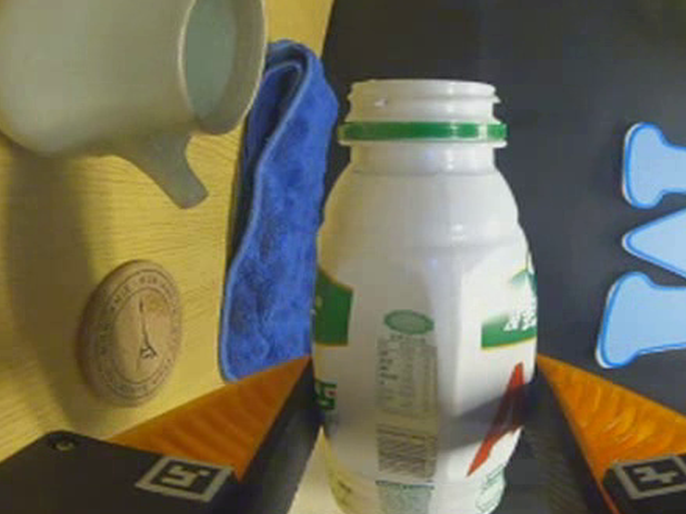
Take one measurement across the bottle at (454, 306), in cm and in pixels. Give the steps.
True span ≈ 5.2 cm
Edges: (313, 306), (536, 306)
Span in the image = 536 - 313 = 223 px
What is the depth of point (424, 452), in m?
0.113
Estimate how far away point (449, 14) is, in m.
0.571
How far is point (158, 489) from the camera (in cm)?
6.9
